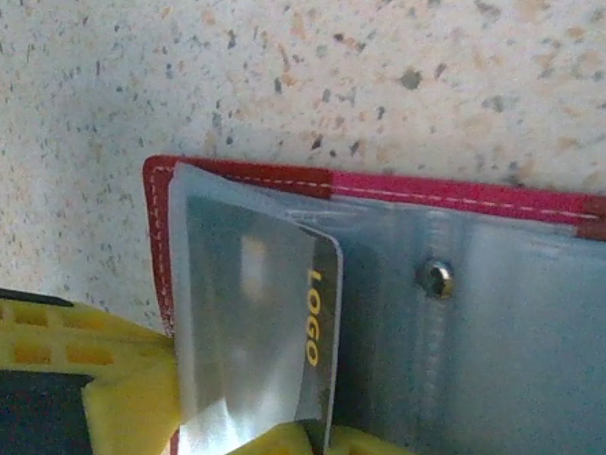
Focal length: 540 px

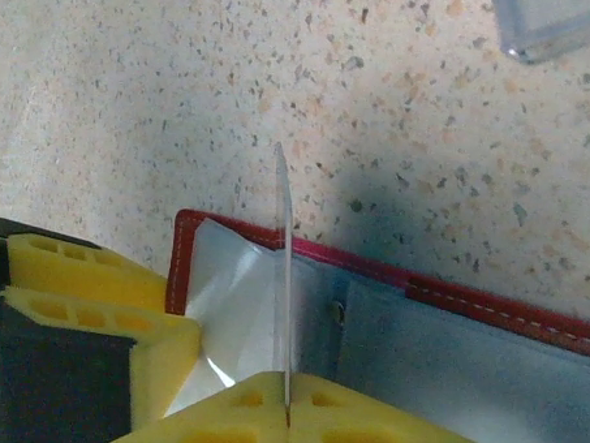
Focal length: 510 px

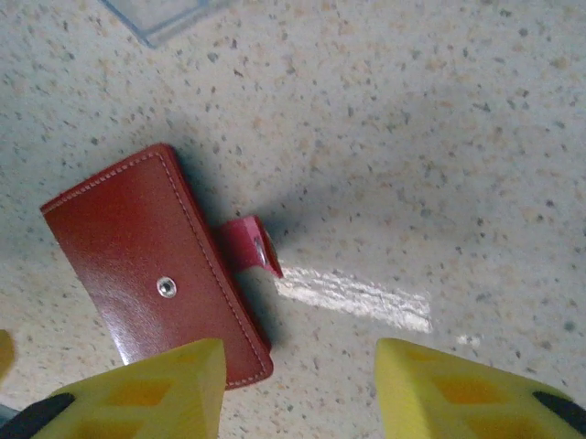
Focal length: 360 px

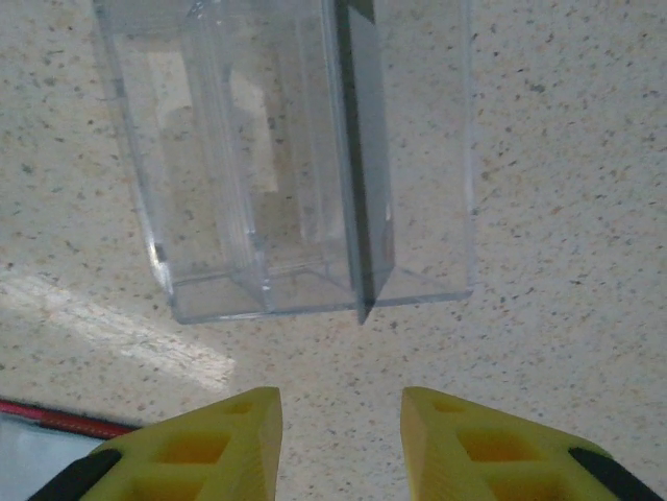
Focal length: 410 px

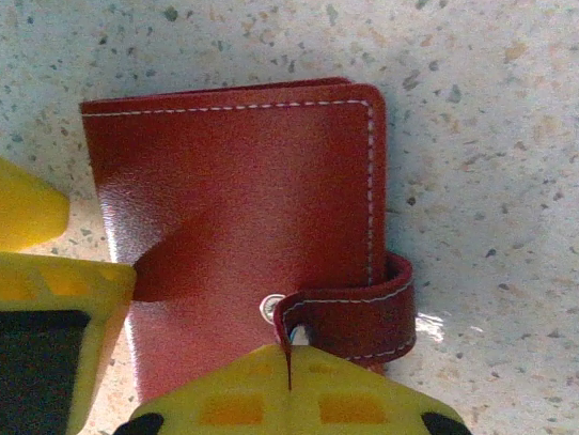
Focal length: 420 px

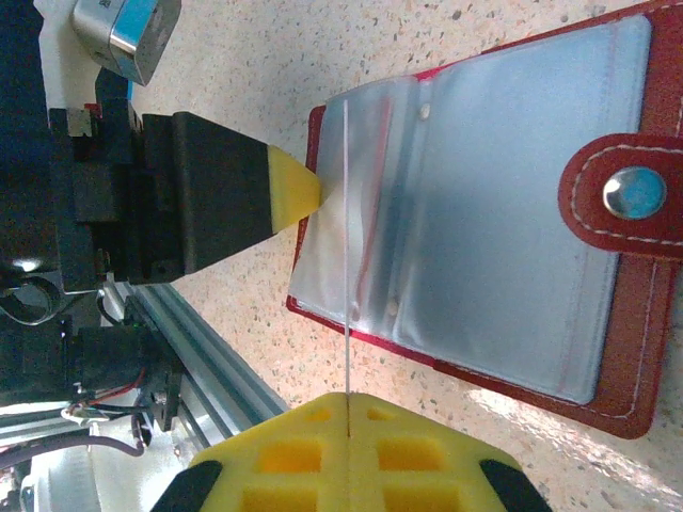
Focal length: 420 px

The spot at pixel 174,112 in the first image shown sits 13 centimeters from the camera.
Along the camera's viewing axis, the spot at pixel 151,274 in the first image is 15 centimeters out.
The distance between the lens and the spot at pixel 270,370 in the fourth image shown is 20 centimeters.
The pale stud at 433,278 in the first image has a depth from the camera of 8 centimeters.
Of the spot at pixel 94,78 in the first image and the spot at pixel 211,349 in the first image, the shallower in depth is the spot at pixel 211,349 in the first image.
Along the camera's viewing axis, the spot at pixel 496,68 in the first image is 8 centimeters out.
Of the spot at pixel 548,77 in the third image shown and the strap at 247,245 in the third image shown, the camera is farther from the strap at 247,245 in the third image shown.
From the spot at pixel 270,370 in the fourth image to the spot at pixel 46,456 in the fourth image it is 11 centimeters.
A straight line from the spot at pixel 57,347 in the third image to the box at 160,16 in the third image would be 19 centimeters long.
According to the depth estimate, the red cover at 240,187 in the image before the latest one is 10 centimeters from the camera.
